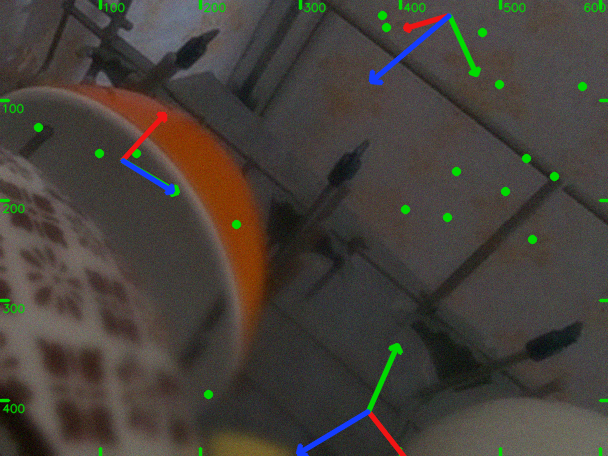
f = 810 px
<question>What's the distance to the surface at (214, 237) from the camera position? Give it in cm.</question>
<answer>21.5</answer>
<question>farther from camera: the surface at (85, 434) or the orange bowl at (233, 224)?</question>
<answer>orange bowl at (233, 224)</answer>
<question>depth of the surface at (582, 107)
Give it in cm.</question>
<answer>49.1</answer>
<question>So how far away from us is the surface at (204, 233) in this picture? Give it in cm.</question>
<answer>21.5</answer>
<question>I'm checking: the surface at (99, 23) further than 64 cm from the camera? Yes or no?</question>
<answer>No</answer>
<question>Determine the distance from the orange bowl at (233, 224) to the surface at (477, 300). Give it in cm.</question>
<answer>37.2</answer>
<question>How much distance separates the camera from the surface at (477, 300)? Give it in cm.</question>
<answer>56.8</answer>
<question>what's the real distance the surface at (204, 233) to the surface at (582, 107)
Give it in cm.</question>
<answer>34.1</answer>
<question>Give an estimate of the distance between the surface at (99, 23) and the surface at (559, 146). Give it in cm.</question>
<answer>28.4</answer>
